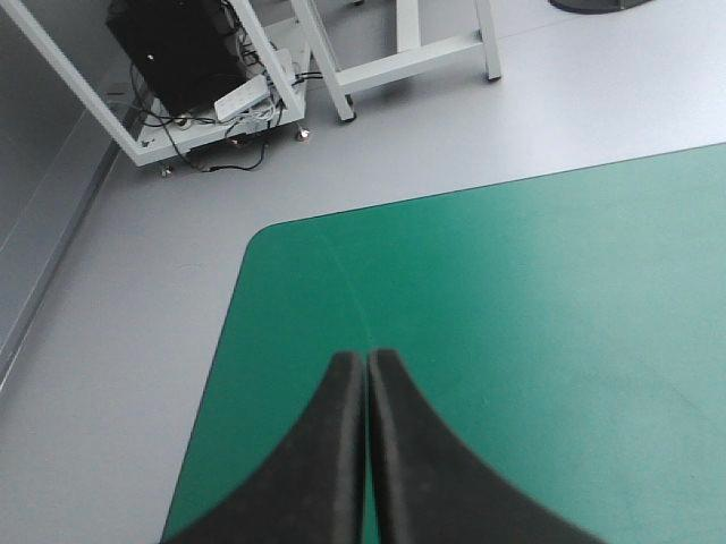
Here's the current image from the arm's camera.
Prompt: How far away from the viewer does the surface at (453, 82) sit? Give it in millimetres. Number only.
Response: 1971

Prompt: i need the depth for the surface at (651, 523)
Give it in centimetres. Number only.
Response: 35

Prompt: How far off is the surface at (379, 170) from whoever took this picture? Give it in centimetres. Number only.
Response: 181

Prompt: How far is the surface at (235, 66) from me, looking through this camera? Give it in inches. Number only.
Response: 78

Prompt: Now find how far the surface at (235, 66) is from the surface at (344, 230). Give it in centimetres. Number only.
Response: 157

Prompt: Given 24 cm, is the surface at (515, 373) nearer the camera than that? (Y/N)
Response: N

